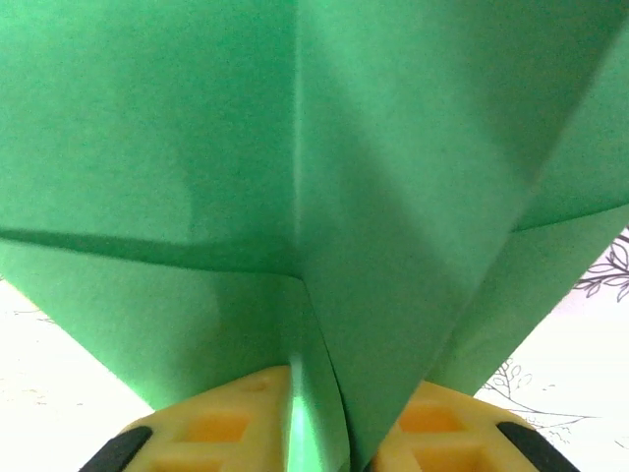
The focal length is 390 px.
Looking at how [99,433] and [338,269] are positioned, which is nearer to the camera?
[338,269]

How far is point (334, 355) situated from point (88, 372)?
0.071 meters

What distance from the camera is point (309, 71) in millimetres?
77

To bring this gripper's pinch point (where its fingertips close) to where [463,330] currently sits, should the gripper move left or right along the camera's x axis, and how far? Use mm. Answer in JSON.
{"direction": "right", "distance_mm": 33}

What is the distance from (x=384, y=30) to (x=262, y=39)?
0.025 meters

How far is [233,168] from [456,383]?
76 mm

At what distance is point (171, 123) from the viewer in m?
0.080

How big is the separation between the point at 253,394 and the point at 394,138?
0.055 metres

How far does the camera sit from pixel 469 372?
9.6 centimetres

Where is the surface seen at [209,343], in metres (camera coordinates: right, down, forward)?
(-0.024, 0.025, 0.087)

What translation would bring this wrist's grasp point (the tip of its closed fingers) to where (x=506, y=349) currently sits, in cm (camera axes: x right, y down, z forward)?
(4.6, -0.7, 0.2)

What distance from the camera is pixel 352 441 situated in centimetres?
7.2

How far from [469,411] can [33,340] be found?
0.352 feet

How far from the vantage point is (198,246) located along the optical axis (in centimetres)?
8.9

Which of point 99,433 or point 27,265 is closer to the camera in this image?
point 27,265

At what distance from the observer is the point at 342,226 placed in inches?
3.11

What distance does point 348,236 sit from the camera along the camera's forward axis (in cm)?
7.8

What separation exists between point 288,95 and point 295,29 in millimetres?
12

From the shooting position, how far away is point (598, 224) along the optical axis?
86 millimetres

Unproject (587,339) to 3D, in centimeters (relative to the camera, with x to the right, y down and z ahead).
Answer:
(6.6, 2.5, 9.3)

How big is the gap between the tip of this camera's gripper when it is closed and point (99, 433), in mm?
72

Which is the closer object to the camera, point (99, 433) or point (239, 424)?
point (239, 424)

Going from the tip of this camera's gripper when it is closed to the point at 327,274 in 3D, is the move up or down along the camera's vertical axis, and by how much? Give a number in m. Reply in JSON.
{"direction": "up", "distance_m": 0.027}

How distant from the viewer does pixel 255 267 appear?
0.091 meters

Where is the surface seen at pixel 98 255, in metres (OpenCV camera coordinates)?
(-0.050, 0.004, 0.087)
